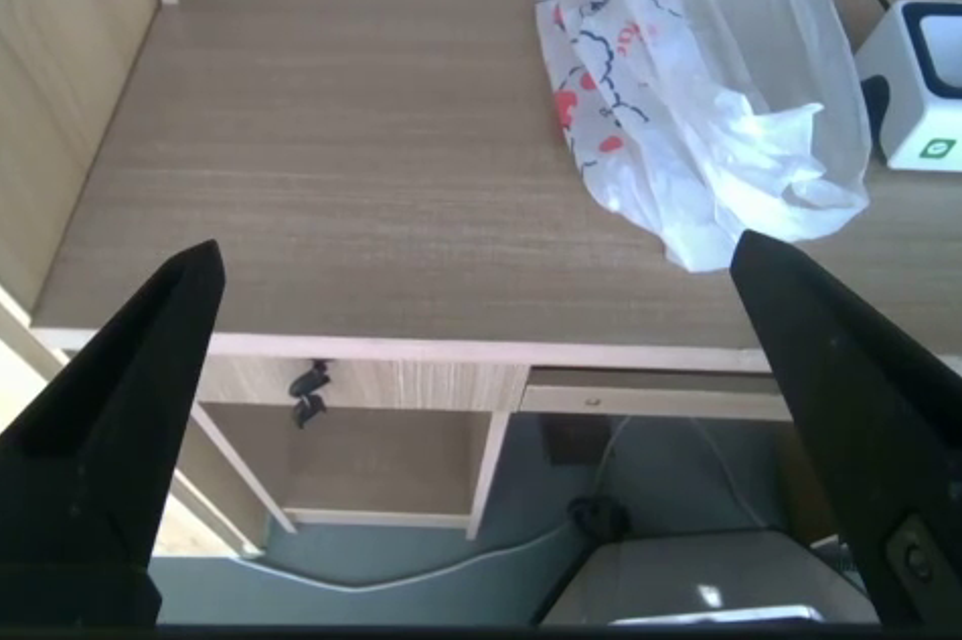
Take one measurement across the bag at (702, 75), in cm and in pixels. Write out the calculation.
Real span ≈ 21.7 cm
Endpoints: (557, 114), (845, 38)
Span in pixels = √((845 − 557)² + (114 − 38)²) = 298 px
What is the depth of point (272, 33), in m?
0.547
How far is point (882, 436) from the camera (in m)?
0.086
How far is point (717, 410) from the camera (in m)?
0.516
